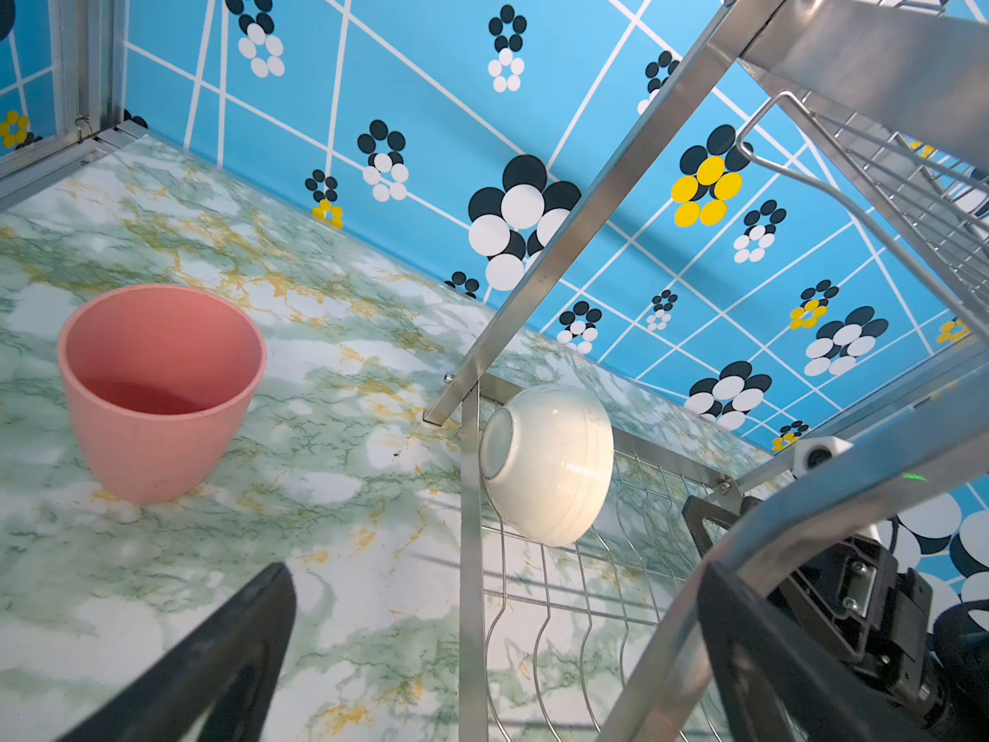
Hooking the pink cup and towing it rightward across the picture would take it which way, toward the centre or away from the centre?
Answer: toward the centre
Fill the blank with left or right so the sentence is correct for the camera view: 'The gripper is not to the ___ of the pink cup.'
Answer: left
